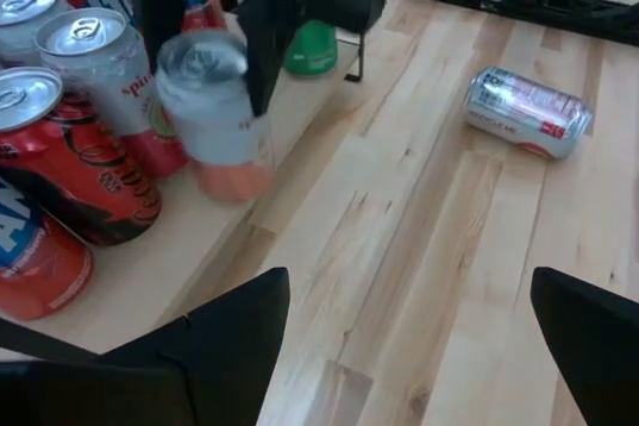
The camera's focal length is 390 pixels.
The silver can at 532,114, when compared with the silver-pink can at 91,45 in the photo, sits on the right.
In the image, the silver can at 532,114 is, relative to the green aluminium can at 313,51, on the right.
The silver can at 532,114 lies, in relation to the wooden board at 156,269, on the right side of it in the image.
the depth move for the green aluminium can at 313,51 to reach the silver-pink can at 91,45, relative to the camera, is closer
With the silver can at 532,114 as reference, camera depth of the silver-pink can at 91,45: closer.
The vertical direction in the picture that takes the wooden board at 156,269 to the silver can at 532,114 is up.
the on-screen vertical direction for getting the wooden board at 156,269 to the silver-pink can at 91,45 is up
